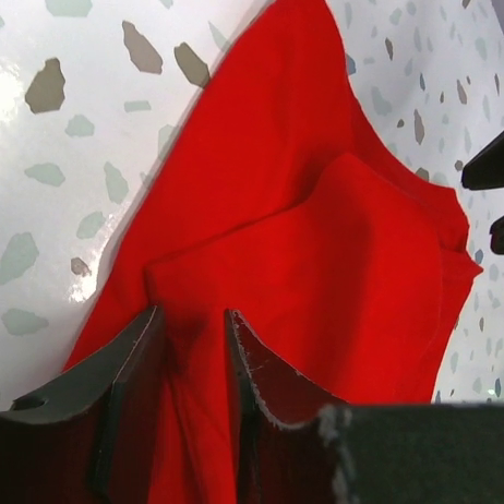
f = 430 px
Where's the red cloth at (351,253) relative to the claw, left or right?
Answer:
Looks like right.
By how much should the gripper move forward to bring its tips level with the red cloth at (351,253) (mm)?
Answer:
The red cloth at (351,253) is 35 mm ahead.
